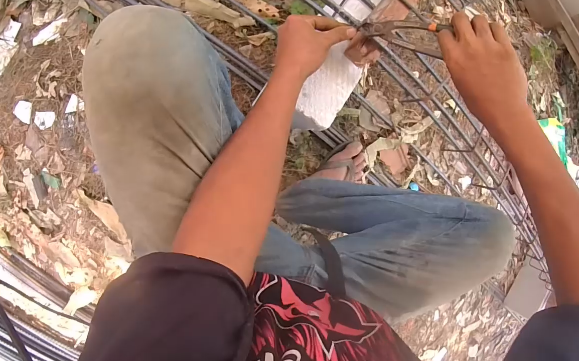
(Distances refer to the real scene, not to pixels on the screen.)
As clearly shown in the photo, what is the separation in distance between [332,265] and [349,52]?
33.1cm

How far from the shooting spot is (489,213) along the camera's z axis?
16.07 inches

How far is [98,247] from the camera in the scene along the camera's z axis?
59.7cm

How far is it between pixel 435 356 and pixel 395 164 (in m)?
0.859

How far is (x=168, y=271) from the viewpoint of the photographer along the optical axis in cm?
20.2

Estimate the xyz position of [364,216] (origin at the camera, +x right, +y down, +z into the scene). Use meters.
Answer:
(0.140, 0.066, 0.562)

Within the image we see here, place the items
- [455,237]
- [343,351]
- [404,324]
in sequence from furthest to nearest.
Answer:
[404,324] > [455,237] > [343,351]

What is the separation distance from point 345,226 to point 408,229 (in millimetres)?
152

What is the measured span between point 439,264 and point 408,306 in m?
0.082

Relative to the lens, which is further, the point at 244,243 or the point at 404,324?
the point at 404,324

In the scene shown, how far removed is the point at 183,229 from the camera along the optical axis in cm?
27.0

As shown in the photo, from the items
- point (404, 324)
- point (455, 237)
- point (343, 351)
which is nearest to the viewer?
point (343, 351)

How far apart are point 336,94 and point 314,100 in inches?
1.72

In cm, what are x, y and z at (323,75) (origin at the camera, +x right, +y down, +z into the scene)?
(5.5, -17.2, 48.4)

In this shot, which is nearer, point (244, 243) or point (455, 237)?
point (244, 243)

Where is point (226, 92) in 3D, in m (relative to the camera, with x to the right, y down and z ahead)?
(-0.066, -0.092, 0.310)

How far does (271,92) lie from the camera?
35.0cm

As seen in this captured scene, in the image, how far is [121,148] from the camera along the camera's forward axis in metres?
0.233

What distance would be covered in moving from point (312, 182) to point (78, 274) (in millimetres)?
595

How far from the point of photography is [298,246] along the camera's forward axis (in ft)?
1.363

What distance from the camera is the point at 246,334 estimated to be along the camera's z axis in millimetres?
220

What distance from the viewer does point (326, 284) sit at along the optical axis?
1.344 feet
